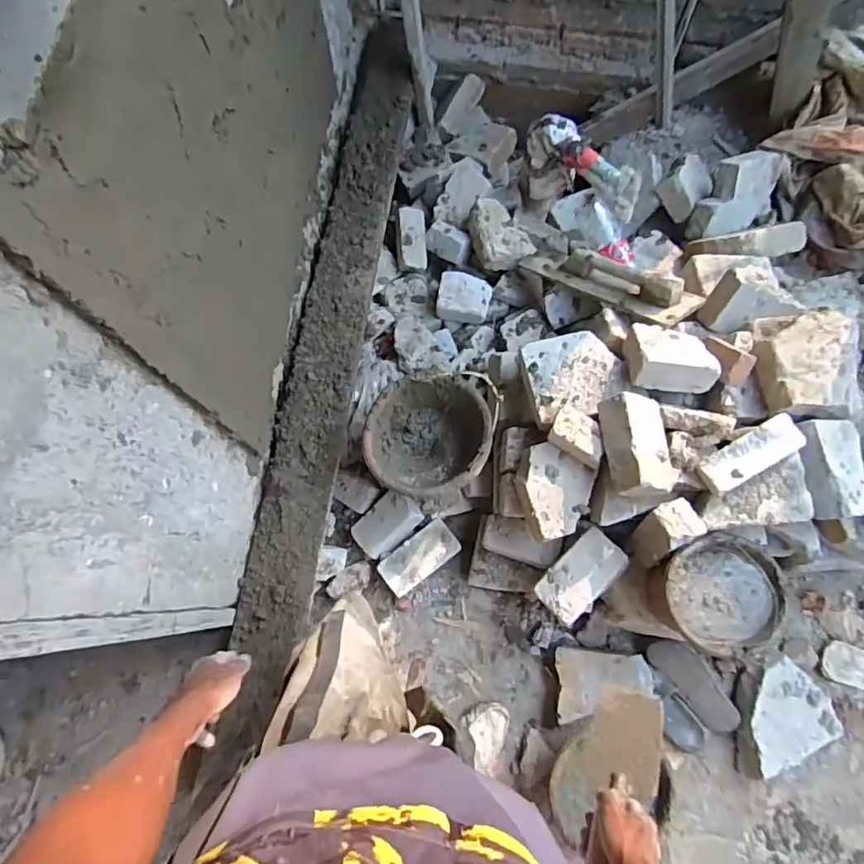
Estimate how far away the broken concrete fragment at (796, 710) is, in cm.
125.6
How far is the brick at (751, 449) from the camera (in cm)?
105.0
